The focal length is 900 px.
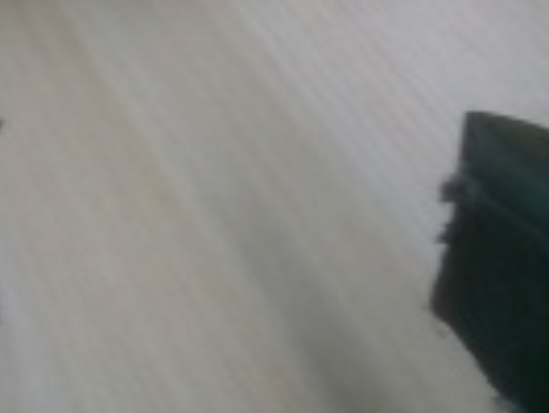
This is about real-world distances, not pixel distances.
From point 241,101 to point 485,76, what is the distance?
0.046 m

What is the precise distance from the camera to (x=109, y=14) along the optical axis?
0.189 meters

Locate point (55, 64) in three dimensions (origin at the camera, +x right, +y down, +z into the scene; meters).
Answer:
(-0.047, -0.031, 0.188)

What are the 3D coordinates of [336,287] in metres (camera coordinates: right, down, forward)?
(0.010, 0.014, 0.169)

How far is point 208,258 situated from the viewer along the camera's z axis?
17.4cm

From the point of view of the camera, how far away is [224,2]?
186mm

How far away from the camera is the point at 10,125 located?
0.609 ft

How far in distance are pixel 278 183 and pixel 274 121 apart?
0.041 ft

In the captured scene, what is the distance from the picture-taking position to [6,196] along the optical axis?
0.182 meters

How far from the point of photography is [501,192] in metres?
0.091

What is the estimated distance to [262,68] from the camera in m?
0.181

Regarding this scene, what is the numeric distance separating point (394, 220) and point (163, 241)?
1.72 inches

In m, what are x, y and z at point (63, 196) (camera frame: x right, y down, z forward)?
(-0.043, -0.002, 0.180)

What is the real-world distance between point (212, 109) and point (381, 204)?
38 millimetres

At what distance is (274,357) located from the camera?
0.551ft

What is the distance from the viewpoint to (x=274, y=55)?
18.2 cm

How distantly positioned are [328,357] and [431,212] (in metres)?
0.032
